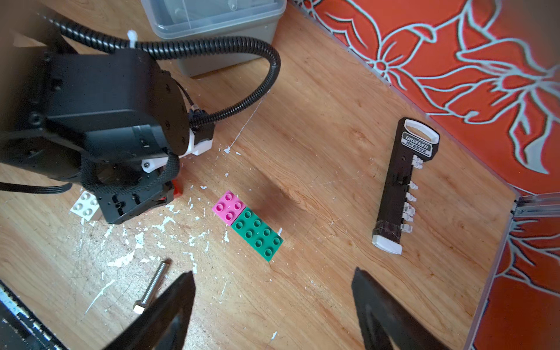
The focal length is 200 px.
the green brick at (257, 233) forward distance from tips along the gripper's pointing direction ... 12.8cm
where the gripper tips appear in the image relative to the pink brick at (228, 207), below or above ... below
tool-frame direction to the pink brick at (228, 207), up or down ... down
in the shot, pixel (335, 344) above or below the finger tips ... below
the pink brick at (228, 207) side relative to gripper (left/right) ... left
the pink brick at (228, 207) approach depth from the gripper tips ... 14.3cm
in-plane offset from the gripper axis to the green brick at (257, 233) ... left by 2.3cm, then down by 9.1cm
